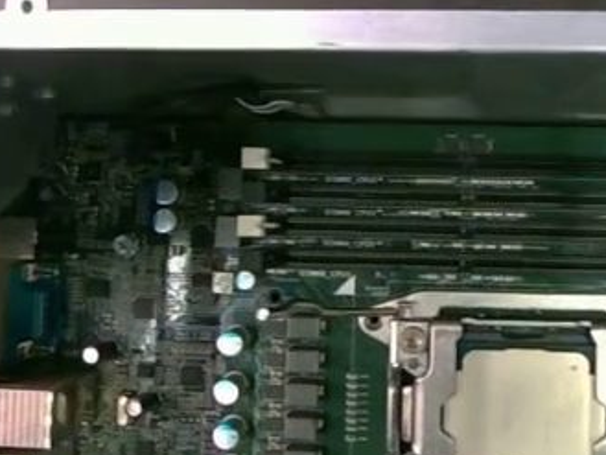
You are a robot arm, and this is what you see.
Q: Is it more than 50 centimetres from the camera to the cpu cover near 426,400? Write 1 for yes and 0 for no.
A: 0
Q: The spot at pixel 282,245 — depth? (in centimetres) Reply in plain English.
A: The distance from the camera to the spot at pixel 282,245 is 23.6 centimetres.
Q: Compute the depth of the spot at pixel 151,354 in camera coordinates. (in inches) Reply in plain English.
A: The depth of the spot at pixel 151,354 is 9.7 inches.
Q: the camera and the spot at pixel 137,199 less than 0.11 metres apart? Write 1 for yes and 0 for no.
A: 0
